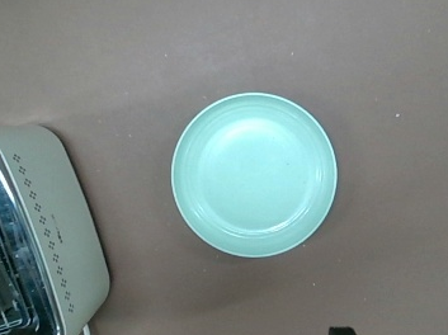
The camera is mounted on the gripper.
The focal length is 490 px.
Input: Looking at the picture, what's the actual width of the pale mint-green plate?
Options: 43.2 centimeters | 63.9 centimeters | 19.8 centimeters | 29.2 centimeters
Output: 19.8 centimeters
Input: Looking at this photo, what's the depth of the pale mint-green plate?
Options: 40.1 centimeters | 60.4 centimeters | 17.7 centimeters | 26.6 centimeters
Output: 60.4 centimeters
